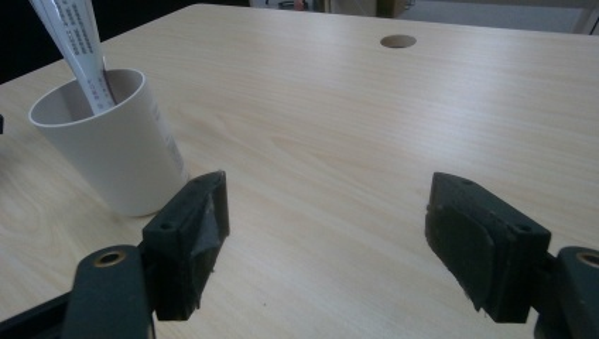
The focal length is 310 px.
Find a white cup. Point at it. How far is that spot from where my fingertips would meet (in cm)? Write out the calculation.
Where the fingertips would meet: pixel (323, 187), depth ≈ 11.2 cm
White cup: pixel (117, 144), depth ≈ 20.7 cm
Forward = object depth - fingertip depth = 20.7 - 11.2 = 9.5 cm
Right of the fingertips ≈ -13.1 cm
Down from the fingertips ≈ -2.3 cm
Total distance = √(forward² + right² + down²) = √(9.5² + (-13.1)² + (-2.3)²) = 16.3 cm
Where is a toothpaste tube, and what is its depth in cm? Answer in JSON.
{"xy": [67, 17], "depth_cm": 19.6}
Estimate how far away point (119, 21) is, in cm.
77.8
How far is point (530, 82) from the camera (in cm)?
32.6
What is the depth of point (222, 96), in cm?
38.5
